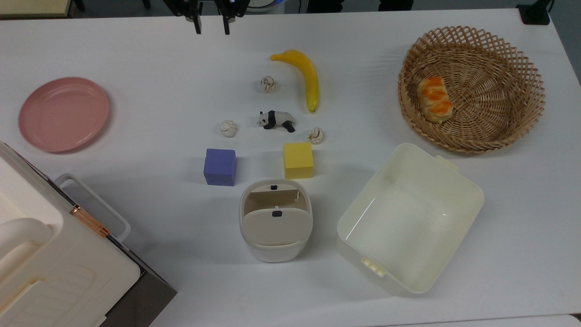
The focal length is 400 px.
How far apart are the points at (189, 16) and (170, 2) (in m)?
0.035
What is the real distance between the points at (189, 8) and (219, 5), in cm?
4.5
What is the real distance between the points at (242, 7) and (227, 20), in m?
0.038
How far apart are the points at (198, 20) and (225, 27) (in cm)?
4.6
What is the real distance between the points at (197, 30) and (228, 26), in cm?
5.1
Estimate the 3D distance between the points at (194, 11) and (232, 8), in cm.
5.6
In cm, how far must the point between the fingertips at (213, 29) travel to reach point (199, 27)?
2.4
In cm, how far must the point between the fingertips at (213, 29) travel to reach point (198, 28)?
2.4
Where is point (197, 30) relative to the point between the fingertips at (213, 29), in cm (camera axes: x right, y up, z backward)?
-2.2, -0.6, 1.5
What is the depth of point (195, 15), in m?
0.625
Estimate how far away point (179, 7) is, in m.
0.605
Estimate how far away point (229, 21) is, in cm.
63.6
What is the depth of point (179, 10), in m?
0.604
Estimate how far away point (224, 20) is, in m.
0.627
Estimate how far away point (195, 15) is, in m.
0.630
